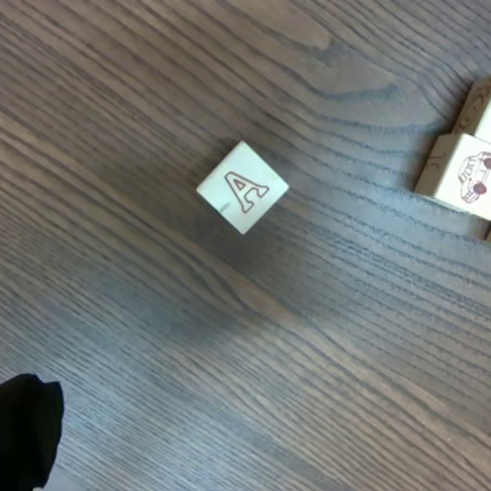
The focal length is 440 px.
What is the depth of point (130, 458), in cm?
25.2
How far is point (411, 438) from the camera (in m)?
0.250
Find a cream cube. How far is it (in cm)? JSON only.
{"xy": [469, 171], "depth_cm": 19.2}
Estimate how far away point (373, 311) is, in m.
0.236
